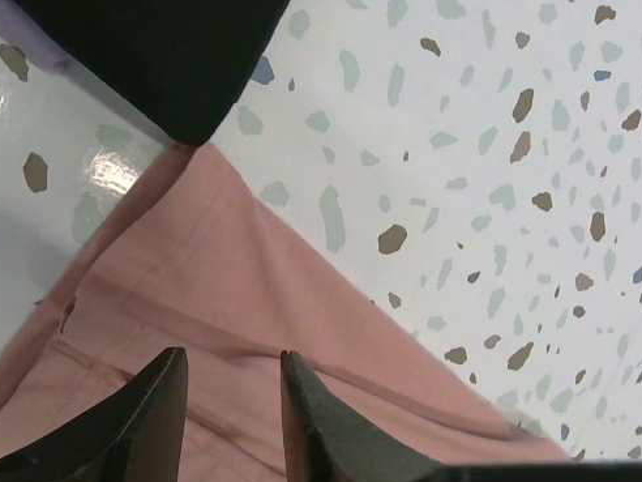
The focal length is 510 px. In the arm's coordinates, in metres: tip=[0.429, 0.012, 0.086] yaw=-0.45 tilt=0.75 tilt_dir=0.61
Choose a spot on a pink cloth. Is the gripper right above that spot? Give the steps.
Pink cloth: at (192, 267)
Where the gripper would land: (169, 303)
Gap right in the image ≈ 0.010 m
Gap up in the image ≈ 0.015 m
Image right, in the arm's axes = (cos(yaw), sin(yaw)) = (cos(-0.45), sin(-0.45)) = (0.900, -0.435)
Image up, in the arm's axes = (-sin(yaw), cos(yaw)) = (0.435, 0.900)
Move = gap right * image right + gap up * image up = 0.010 * (0.900, -0.435) + 0.015 * (0.435, 0.900) = (0.016, 0.009) m
Goal = tip + move = (0.429, 0.012) + (0.016, 0.009) = (0.445, 0.021) m
Length of the move = sqrt(0.016^2 + 0.009^2) = 0.018 m
Lined up (within 0.02 m)? 0.018 < 0.02, so yes
